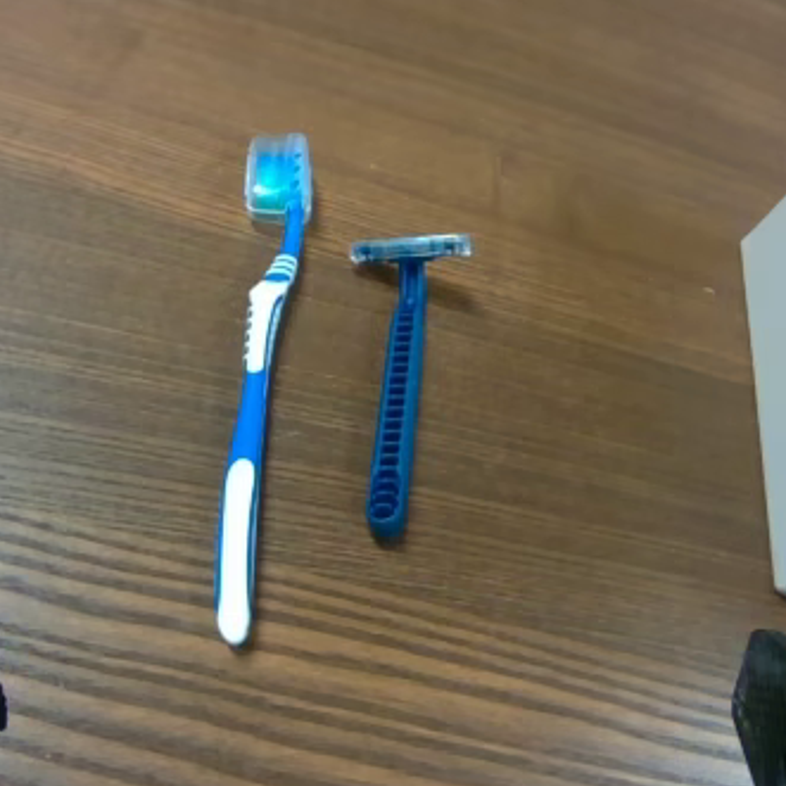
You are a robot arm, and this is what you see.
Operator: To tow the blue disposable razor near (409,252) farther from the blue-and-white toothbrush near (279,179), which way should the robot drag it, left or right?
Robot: Right.
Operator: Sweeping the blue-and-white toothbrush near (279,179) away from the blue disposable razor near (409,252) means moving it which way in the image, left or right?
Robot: Left.
